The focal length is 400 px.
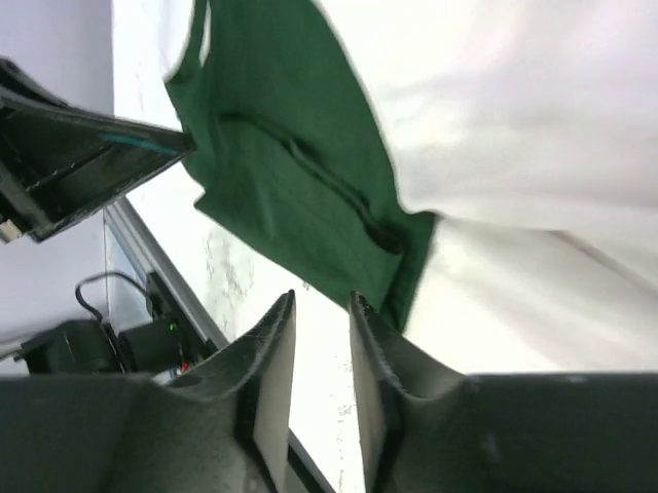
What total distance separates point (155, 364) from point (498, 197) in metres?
0.406

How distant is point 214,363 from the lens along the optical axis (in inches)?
3.34

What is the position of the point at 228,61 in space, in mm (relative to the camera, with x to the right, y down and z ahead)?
(-70, -133, 284)

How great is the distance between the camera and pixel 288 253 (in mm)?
268

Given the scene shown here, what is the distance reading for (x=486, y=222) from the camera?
17.8 centimetres

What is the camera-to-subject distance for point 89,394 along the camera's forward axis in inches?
1.30

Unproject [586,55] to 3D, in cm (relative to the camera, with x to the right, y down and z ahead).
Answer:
(9.1, -6.7, 13.9)

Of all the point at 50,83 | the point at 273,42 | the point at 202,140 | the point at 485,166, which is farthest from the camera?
the point at 50,83

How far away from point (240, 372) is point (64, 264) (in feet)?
2.412

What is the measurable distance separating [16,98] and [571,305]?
27.5 centimetres

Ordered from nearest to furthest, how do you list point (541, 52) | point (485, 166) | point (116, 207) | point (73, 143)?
point (541, 52), point (485, 166), point (73, 143), point (116, 207)

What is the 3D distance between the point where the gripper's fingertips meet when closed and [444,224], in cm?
8.1

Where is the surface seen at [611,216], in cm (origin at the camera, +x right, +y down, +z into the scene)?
(10.2, -1.1, 14.2)

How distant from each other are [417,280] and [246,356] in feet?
0.446

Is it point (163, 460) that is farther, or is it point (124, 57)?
point (124, 57)

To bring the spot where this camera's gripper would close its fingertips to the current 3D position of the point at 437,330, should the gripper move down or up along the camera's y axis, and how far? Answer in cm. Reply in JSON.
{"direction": "down", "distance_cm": 2.2}

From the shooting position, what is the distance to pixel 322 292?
0.255 m

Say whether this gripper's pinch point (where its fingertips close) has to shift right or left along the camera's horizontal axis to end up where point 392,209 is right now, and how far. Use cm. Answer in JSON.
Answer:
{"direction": "right", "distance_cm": 3.5}

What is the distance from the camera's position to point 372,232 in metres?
0.213

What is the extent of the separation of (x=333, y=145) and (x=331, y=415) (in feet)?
0.640

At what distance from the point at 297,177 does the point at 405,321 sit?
0.109 meters

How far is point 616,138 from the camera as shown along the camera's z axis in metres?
0.137

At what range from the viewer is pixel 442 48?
17.7cm

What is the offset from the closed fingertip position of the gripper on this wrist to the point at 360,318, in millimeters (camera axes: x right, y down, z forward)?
(12, 0, -33)

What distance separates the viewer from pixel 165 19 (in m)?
0.372

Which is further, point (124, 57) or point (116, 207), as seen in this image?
point (116, 207)

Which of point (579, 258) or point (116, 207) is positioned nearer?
point (579, 258)
